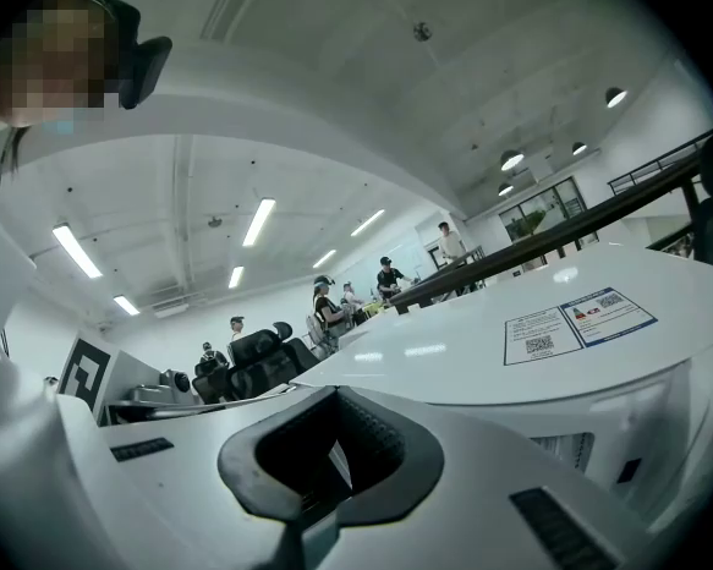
- distance camera to pixel column 498, row 270 (inches): 25.5
- distance to pixel column 261, row 207 minus distance to pixel column 275, row 370 (inches): 56.1
- further back: pixel column 235, row 368 or pixel column 300, row 202: pixel column 300, row 202
- range to pixel column 393, row 162 (inches): 68.3
- pixel column 429, row 429 distance to camera (inches): 2.4
- measured distance pixel column 393, row 162 to pixel column 300, row 202 (inches): 97.0
